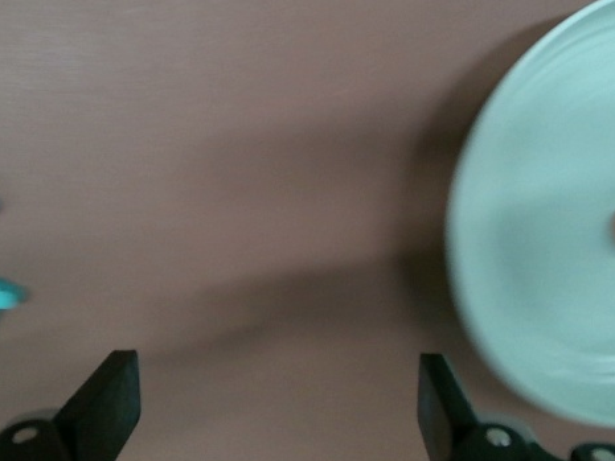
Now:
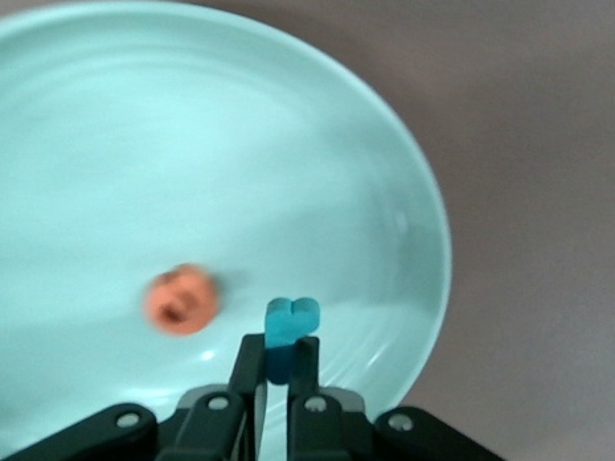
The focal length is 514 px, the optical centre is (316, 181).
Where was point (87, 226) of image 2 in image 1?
[589, 157]
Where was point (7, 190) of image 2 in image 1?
[546, 124]
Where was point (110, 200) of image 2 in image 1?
[609, 137]
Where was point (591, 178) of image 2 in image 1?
out of view
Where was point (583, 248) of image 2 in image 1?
out of view
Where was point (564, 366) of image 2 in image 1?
out of view
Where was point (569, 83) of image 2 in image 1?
out of view
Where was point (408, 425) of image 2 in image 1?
on the gripper
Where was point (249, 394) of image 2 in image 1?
on the gripper
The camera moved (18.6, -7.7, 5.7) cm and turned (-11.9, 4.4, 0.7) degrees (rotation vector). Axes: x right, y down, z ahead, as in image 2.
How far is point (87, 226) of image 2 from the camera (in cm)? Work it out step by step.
Match in image 1: (589, 157)
Lens distortion: small
Corrected for the turn = (589, 157) rotated by (11.9, -4.4, -0.7) degrees = (547, 47)
Parallax in x = 547 − 87 = 460 px
Pixels from centre = 547 − 316 = 231 px
Depth = (focal length × move right − pixels from centre × move ahead) / parallax = (514 × 18.6 − 231 × 5.7) / 460 = (9560.4 − 1316.7) / 460 = 8243.7 / 460 = 17.9 cm
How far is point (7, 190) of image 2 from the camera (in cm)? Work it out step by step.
Match in image 1: (546, 124)
Lens distortion: small
Corrected for the turn = (546, 124) rotated by (11.9, -4.4, -0.7) degrees = (508, 13)
Parallax in x = 508 − 7 = 501 px
Pixels from centre = 508 − 316 = 192 px
Depth = (focal length × move right − pixels from centre × move ahead) / parallax = (514 × 18.6 − 192 × 5.7) / 501 = (9560.4 − 1094.4) / 501 = 8466 / 501 = 16.9 cm
